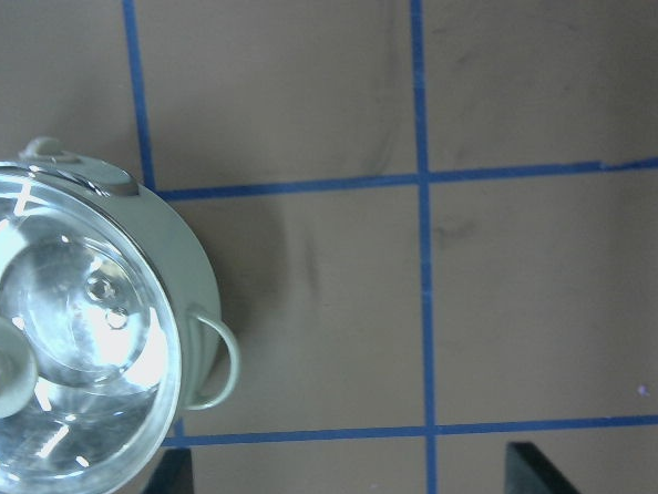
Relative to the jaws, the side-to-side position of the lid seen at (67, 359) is 21 centimeters left.
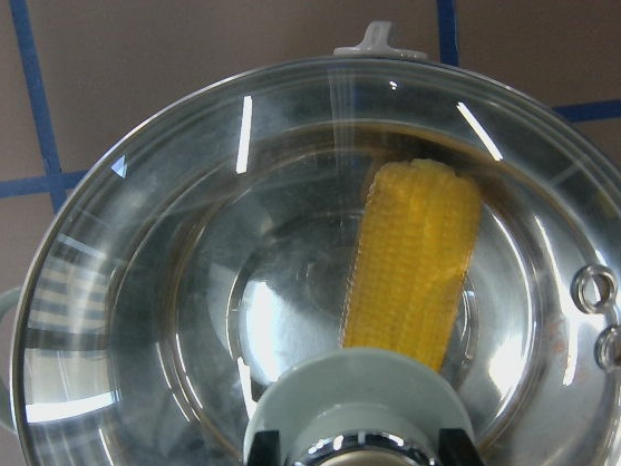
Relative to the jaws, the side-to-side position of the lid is 8 centimeters left.
